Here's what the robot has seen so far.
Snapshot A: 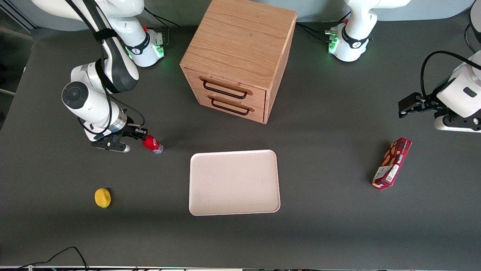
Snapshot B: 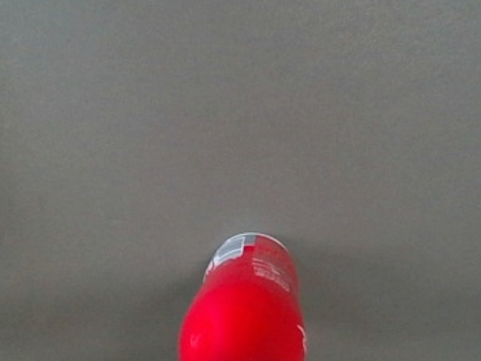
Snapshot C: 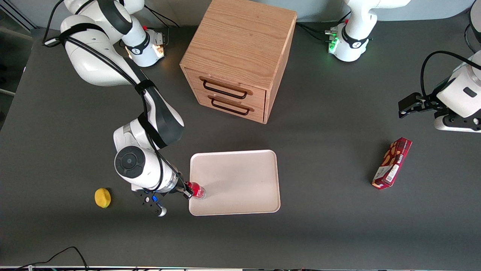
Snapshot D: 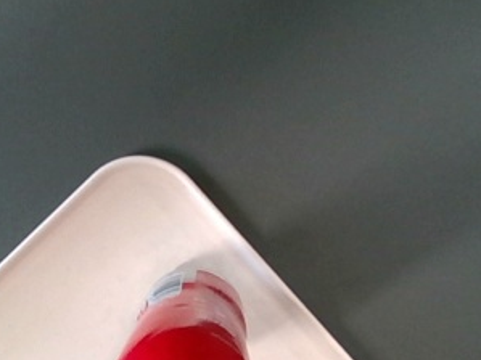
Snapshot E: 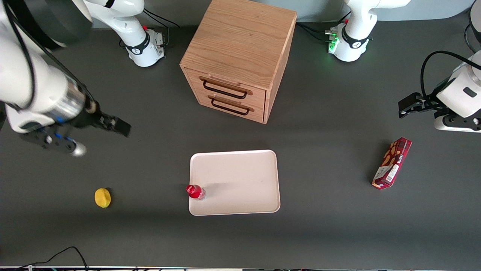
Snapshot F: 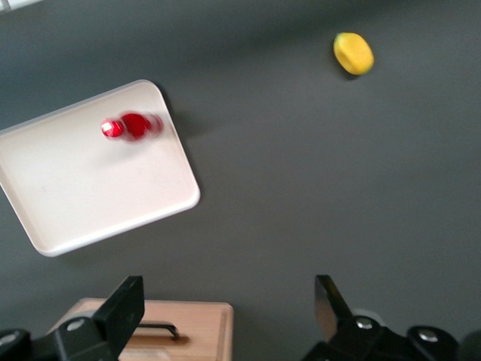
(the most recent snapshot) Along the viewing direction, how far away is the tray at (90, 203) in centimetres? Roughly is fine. 60 cm
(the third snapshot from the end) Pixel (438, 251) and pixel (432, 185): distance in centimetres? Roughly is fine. 3 cm
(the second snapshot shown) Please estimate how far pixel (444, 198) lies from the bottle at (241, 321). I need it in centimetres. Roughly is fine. 16 cm
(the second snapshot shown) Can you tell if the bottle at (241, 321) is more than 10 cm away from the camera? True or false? true
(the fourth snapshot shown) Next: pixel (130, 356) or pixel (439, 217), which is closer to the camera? pixel (130, 356)
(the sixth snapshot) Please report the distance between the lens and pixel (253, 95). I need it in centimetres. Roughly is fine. 57 cm
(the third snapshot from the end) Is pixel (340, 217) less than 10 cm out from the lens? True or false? false
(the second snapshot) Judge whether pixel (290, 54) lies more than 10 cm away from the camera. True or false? true
